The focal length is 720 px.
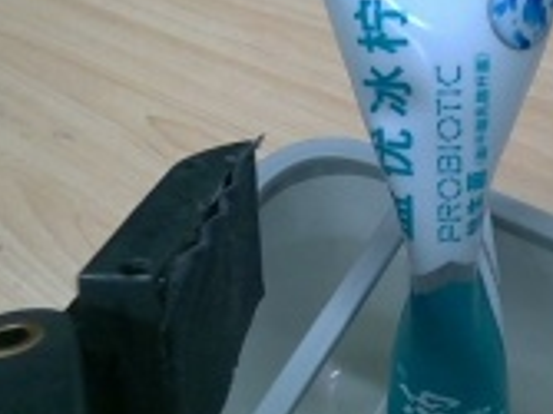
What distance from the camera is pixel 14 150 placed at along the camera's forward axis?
34.5 cm

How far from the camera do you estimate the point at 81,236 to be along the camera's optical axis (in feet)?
1.013

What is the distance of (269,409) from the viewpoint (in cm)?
13.7

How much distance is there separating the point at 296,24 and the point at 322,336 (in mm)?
244

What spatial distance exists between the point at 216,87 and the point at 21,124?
0.090m

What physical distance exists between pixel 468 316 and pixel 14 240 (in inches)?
9.21

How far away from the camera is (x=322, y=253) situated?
184mm

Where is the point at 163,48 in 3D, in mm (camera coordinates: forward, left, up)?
(366, 54, 79)

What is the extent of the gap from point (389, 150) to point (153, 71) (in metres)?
0.271

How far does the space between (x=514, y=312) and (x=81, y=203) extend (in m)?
0.205

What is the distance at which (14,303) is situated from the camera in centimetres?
29.8

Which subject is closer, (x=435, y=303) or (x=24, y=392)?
(x=24, y=392)

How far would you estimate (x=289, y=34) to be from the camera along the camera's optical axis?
355mm

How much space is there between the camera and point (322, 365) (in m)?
0.142

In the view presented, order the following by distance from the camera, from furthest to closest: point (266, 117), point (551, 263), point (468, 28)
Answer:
1. point (266, 117)
2. point (551, 263)
3. point (468, 28)

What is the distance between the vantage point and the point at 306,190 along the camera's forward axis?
175 millimetres

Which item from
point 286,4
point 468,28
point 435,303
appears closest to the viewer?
point 468,28

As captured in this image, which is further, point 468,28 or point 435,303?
point 435,303

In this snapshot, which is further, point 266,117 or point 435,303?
point 266,117

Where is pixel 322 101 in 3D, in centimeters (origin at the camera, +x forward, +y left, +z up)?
(32.7, -2.2, 4.8)

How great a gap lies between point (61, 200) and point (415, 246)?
241 mm

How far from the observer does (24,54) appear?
38.3 centimetres

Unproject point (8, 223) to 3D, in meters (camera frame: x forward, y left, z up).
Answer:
(0.322, 0.107, -0.006)
